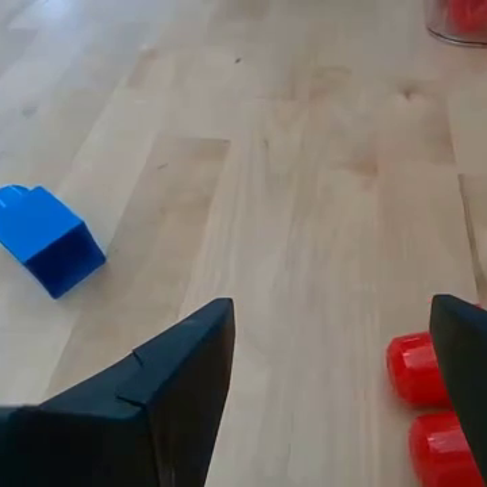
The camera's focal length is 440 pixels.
1. How much further along its pointing direction must the tool tip go to reach the level of the small blue single-stud block? Measure in cm.
about 9.7 centimetres
2. Which direction, left or right, aligns the end effector with the small blue single-stud block?
left
